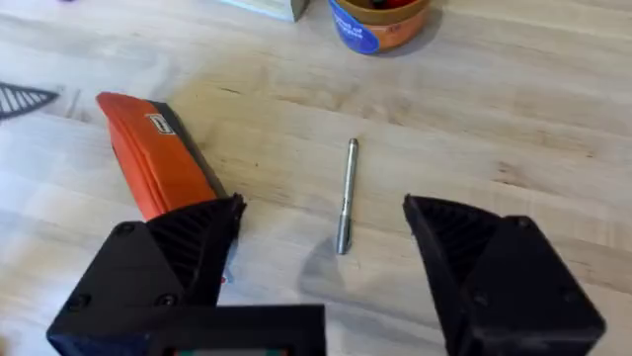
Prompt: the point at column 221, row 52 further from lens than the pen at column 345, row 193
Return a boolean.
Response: True

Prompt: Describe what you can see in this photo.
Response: A black two-fingered gripper reaches over a pale wooden surface, with a slim silver pen-like object lying between its fingers. An orange and dark pouch-like item is on the left. A round container with a blue label is near the top, and part of a dark striped shape shows at the left edge.

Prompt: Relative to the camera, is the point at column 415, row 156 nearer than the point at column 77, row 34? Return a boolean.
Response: True

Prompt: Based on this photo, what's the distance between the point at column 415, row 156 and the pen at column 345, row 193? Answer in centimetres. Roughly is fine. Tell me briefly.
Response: Around 10cm, point to point.

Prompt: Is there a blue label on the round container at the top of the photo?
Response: Yes, there is.

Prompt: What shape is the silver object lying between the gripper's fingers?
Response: It is long, thin and straight, like a rod.

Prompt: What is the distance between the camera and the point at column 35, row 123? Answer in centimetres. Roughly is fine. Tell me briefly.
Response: 50cm from the camera.

